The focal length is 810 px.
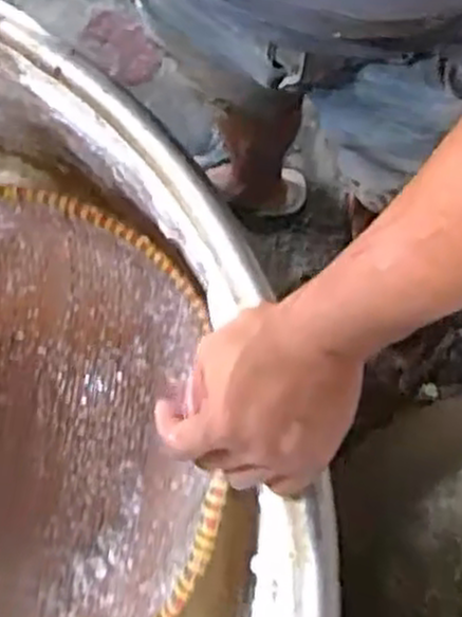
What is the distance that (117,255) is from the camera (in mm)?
726

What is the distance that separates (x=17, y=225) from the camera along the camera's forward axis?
0.72 meters

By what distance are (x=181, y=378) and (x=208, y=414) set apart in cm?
28.8

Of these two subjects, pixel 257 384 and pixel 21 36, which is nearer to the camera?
pixel 257 384

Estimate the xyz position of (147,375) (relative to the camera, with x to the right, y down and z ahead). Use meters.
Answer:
(-0.081, 0.061, 0.784)

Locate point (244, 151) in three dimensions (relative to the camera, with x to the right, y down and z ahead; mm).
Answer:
(19, -217, 1105)

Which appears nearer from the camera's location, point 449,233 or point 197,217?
point 449,233

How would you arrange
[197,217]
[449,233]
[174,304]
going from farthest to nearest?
[174,304]
[197,217]
[449,233]

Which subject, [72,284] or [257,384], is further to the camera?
[72,284]

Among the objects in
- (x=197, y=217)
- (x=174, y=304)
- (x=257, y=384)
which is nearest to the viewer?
(x=257, y=384)

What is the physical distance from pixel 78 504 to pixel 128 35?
35.52 inches

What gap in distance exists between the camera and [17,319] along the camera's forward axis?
79.9 centimetres

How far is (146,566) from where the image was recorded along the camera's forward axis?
2.412ft

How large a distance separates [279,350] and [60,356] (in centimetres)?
39.5

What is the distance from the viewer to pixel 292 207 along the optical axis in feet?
4.41

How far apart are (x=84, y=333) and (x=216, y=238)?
324mm

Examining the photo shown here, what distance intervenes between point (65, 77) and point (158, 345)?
1.048 feet

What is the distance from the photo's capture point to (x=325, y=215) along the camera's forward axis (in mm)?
1339

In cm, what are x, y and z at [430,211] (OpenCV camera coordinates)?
(9.1, -4.6, 38.0)

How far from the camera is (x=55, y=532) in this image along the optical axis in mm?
785

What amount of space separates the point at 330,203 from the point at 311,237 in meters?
0.06

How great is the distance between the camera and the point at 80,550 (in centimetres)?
77.4

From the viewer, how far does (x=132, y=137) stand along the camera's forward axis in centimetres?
52.3
